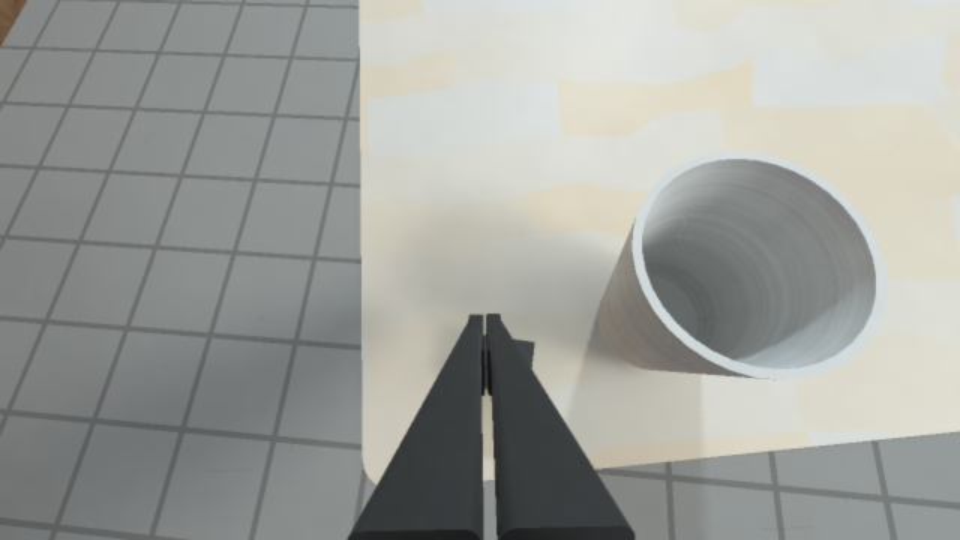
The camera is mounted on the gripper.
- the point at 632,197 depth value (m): 0.243
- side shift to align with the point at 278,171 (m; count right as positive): -0.127
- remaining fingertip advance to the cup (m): 0.025
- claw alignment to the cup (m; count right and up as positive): [0.112, 0.015]
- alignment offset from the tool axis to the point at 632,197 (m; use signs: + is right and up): [0.087, 0.031]
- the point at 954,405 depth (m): 0.200
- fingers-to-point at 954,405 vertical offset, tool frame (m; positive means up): -0.052
